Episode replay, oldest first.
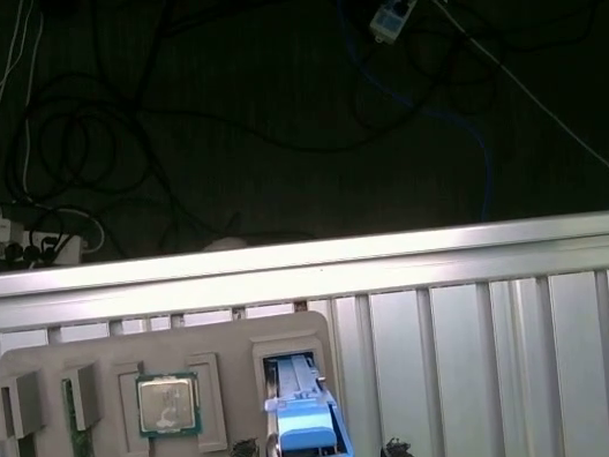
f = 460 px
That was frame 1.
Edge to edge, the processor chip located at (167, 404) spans 35 millimetres.
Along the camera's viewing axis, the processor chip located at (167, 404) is 271 millimetres out.
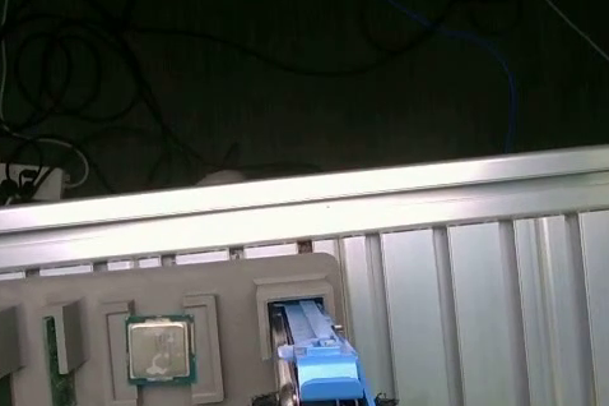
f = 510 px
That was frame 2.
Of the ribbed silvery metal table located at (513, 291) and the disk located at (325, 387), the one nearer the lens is the disk.
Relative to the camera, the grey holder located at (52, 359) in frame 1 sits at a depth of 279 millimetres.
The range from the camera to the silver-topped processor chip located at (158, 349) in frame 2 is 271 millimetres.
